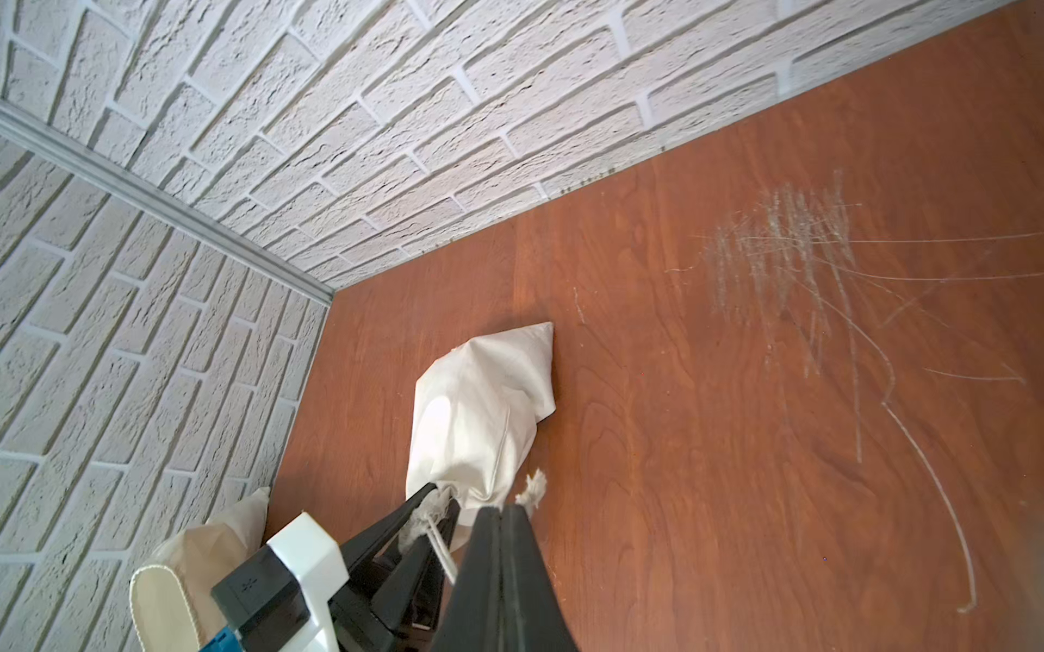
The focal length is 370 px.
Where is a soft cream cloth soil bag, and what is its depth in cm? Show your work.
Location: (484, 397)
Endpoints: (420, 377), (533, 439)
Apparent span = sqrt((533 - 420)**2 + (439 - 377)**2) = 129 px
Physical span ~ 13.6 cm
Distance from the camera = focal length * physical span / apparent span = 370 * 13.6 / 129 = 39.0 cm
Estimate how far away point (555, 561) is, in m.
0.351
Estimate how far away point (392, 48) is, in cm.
43.2
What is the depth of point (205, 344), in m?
0.698
